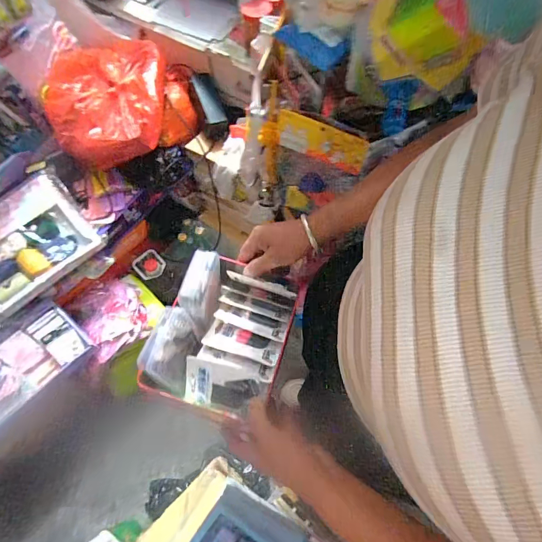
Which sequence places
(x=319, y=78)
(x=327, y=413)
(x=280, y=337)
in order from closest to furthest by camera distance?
(x=327, y=413), (x=280, y=337), (x=319, y=78)

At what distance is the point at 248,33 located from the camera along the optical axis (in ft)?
2.845

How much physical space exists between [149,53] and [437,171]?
2.998 feet

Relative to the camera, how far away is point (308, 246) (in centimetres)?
46.1

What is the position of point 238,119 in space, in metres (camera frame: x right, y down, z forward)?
(-0.091, -0.421, 0.995)

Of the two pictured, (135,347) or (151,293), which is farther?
(151,293)

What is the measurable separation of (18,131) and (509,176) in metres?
1.141

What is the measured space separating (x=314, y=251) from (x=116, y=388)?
2.812 feet

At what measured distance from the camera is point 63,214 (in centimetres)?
95.5

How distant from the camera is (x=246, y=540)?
605mm

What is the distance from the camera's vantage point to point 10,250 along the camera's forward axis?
90.8 centimetres

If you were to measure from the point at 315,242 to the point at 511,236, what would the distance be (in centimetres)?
27.7

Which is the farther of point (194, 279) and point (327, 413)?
point (194, 279)

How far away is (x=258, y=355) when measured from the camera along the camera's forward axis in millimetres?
456

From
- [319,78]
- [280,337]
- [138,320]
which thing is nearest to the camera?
[280,337]

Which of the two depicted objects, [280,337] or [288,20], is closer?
[280,337]

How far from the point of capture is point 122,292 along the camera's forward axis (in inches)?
42.24

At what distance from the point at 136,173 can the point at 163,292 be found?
394 mm

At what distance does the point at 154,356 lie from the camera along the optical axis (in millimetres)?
412

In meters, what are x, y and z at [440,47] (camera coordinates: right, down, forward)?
(0.184, -0.243, 0.389)

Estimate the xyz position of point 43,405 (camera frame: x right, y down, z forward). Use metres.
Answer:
(-0.603, 0.356, 0.950)

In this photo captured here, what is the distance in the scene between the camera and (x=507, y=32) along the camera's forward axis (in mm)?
377

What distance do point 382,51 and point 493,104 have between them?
0.761ft
